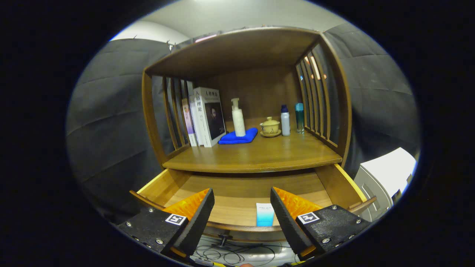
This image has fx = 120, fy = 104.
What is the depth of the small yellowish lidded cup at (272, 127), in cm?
46.7
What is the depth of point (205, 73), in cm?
45.6
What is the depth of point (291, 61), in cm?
38.3
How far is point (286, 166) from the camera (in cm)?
24.8
